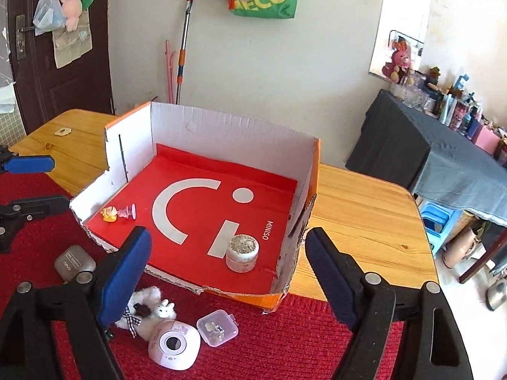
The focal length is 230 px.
Compared to the red-lined cardboard box at [229, 131], which way vertically is the grey eye-shadow case at [72, 261] in the image, down or up? down
Is the width of the white round jar over 2 centimetres? (Y/N) Y
Starting from the white plush, which way in the image do you go to reach the red-lined cardboard box at [229, 131]: up or down? up
To bring the white round jar to the grey eye-shadow case at [72, 261], should the robot move it toward the left or the right side of the image? left
hey, quick one: if someone slid the red-lined cardboard box at [229, 131] over to the grey eye-shadow case at [72, 261], would it be getting closer to the camera or farther from it? closer
If the robot picked up the white plush and set it down at the red-lined cardboard box at [229, 131], would the object move farther from the camera or closer to the camera? farther
Seen from the wrist camera, is moving the small yellow-and-pink figurine toward the red-lined cardboard box at [229, 131] a move to the right or to the left? right
